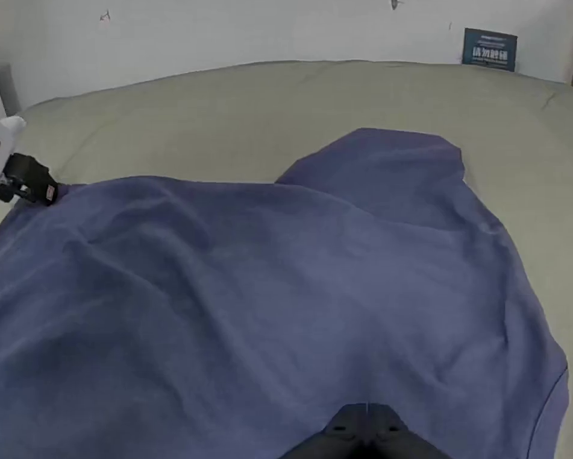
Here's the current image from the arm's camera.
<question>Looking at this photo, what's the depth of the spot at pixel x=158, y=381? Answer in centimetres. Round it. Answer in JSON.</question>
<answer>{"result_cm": 19}</answer>
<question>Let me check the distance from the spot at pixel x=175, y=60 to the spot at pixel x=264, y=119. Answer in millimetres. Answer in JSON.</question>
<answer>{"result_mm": 733}</answer>
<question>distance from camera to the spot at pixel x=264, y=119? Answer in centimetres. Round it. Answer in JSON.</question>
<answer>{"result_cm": 54}</answer>
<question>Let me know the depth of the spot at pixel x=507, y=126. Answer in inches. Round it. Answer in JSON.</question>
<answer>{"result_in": 18}</answer>
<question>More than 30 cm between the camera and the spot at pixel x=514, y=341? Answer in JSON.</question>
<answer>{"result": false}</answer>
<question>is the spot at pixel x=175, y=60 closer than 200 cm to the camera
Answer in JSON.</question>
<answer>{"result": true}</answer>
